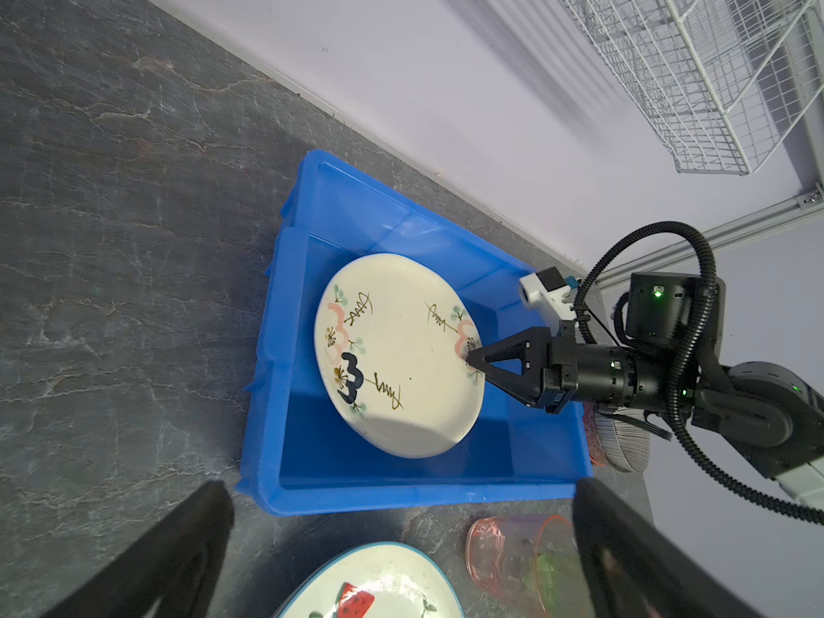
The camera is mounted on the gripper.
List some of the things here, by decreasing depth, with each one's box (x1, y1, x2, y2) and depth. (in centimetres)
round woven basket: [594, 408, 650, 472]; 43.7 cm
white plate: [314, 254, 485, 458]; 36.8 cm
blue plastic bin: [236, 151, 592, 516]; 32.7 cm
white plate: [274, 543, 464, 618]; 28.2 cm

